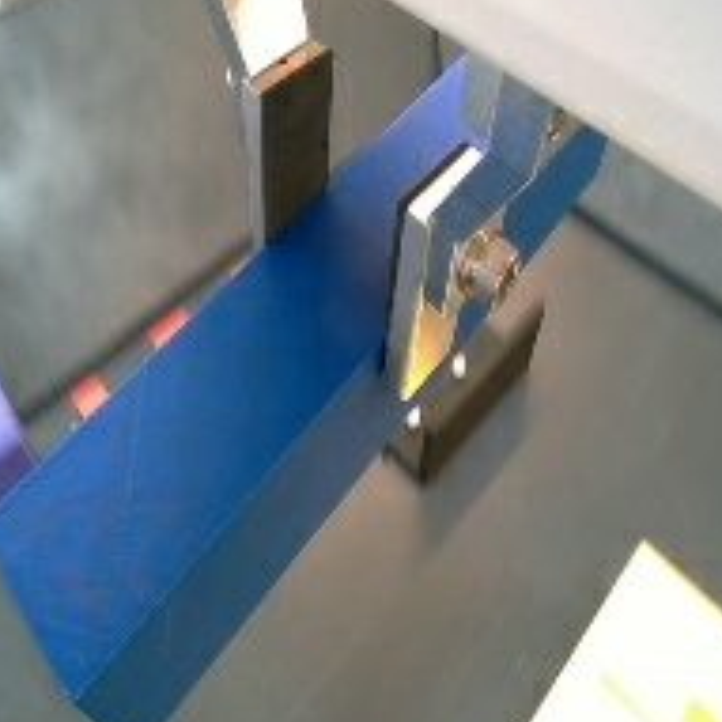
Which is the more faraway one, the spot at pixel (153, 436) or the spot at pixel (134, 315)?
Probably the spot at pixel (134, 315).
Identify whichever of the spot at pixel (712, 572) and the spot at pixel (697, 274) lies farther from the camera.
The spot at pixel (697, 274), it's more distant.
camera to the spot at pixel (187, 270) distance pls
Somewhere near 19.2 inches.
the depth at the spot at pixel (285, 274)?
The camera is 6.3 inches from the spot at pixel (285, 274).
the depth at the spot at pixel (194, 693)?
Estimated at 12.8 inches.
